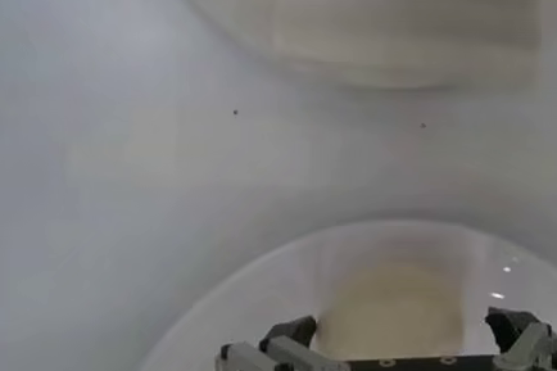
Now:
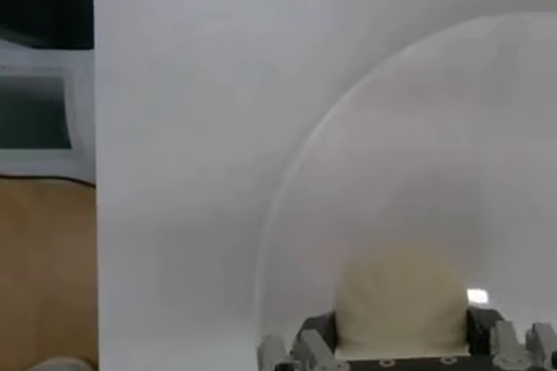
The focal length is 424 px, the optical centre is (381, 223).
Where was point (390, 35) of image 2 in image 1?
[248, 226]
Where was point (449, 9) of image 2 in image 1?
[310, 199]
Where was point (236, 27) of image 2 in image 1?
[79, 221]
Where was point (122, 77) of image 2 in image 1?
out of view
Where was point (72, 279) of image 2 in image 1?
out of view
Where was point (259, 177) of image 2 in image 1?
out of view
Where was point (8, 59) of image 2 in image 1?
out of view
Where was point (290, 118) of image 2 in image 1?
[137, 316]
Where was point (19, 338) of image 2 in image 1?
out of view
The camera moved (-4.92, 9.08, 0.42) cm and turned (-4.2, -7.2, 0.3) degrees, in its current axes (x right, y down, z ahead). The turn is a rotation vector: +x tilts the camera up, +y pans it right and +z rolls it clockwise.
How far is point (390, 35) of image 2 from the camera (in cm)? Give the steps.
Match in image 1: (248, 226)
Lens distortion: small
With the camera's turn undone = (248, 226) rotated by (4.2, 7.2, -0.3) degrees = (304, 196)
Disparity in y = 196 − 35 = 161 px
Pixels from centre = 196 − 223 = -27 px
Depth = (focal length × move down − pixels from centre × move ahead) / disparity = (424 × 9.08 − (-27) × 0.42) / 161 = (3849.92 − (-11.34)) / 161 = 3861.26 / 161 = 24.0 cm
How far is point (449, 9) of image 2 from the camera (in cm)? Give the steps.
Match in image 1: (310, 199)
Lens distortion: small
With the camera's turn undone = (310, 199) rotated by (4.2, 7.2, -0.3) degrees = (363, 168)
Disparity in y = 168 − 9 = 159 px
Pixels from centre = 168 − 223 = -55 px
Depth = (focal length × move down − pixels from centre × move ahead) / disparity = (424 × 9.08 − (-55) × 0.42) / 159 = (3849.92 − (-23.1)) / 159 = 3873.02 / 159 = 24.4 cm
